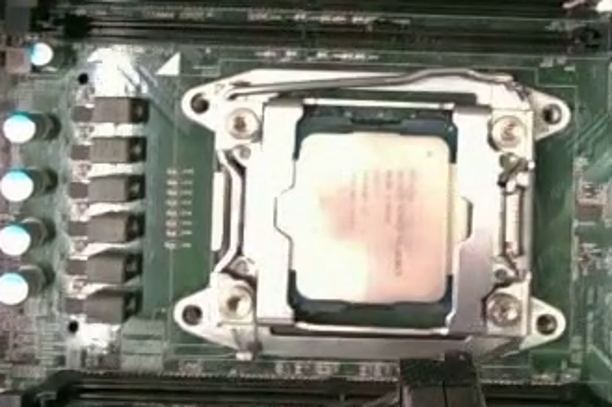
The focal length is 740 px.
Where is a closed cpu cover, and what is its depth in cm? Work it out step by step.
Pixel: (237, 205)
Opposite edges: (216, 211), (531, 218)
Size in pixels = sqrt((531 - 216)**2 + (218 - 211)**2) = 315 px
Actual size ~ 8.1 cm
Distance from the camera = focal length * actual size / size in pixels = 740 * 8.1 / 315 = 19.0 cm
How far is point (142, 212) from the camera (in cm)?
19.6
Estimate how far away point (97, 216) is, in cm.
19.0
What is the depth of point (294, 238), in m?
0.19
